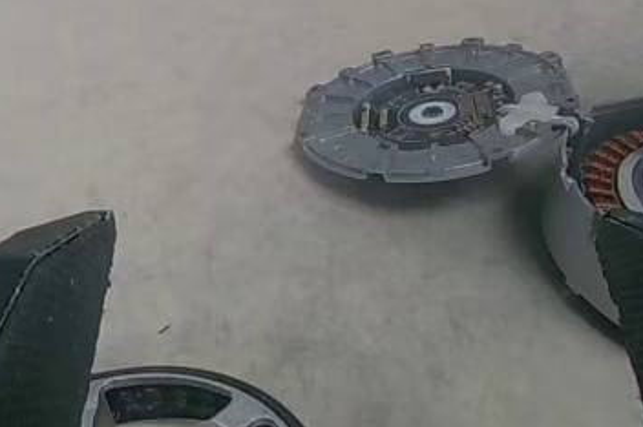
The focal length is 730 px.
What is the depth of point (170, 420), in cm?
14.7
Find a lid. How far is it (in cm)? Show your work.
Pixel: (433, 114)
Edges: (299, 130), (574, 94)
Span in pixels = sqrt((574 - 299)**2 + (130 - 94)**2) = 277 px
Actual span ~ 8.0 cm
Depth = focal length * actual span / span in pixels = 730 * 8.0 / 277 = 21.1 cm
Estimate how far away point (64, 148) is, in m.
0.223
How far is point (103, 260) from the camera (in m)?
0.098
